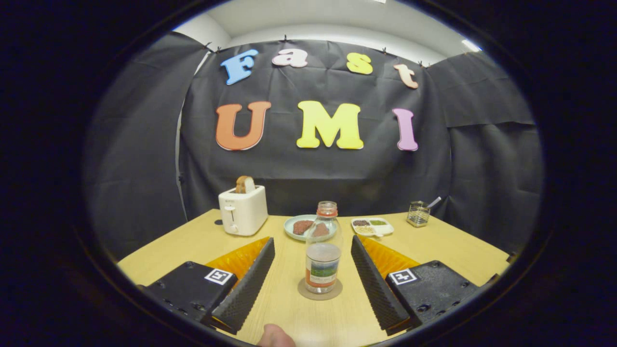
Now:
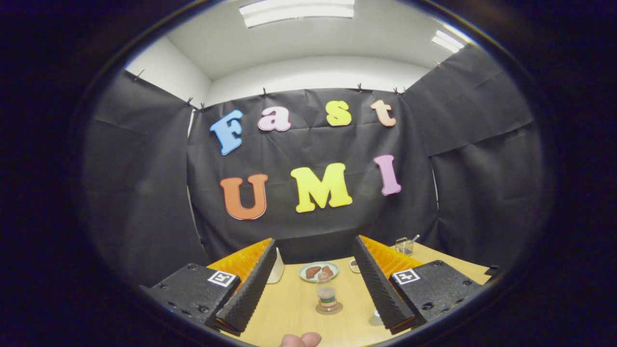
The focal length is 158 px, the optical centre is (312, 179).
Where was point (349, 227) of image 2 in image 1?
[356, 176]
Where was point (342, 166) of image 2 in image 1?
[357, 108]
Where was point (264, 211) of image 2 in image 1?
[258, 141]
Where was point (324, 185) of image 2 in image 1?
[334, 122]
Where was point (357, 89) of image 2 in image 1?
[382, 51]
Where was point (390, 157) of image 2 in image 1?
[410, 113]
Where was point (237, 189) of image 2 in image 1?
[233, 116]
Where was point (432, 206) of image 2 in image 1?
[445, 180]
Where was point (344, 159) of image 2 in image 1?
[360, 102]
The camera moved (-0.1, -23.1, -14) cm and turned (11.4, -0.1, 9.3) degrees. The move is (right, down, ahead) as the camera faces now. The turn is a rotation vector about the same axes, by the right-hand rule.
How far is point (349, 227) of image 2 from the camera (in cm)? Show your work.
Match in image 1: (356, 176)
Lens distortion: too large to triangulate
Estimated depth ≈ 89.4 cm
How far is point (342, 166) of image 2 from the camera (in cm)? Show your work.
Match in image 1: (357, 108)
Lens distortion: too large to triangulate
Estimated depth ≈ 98.5 cm
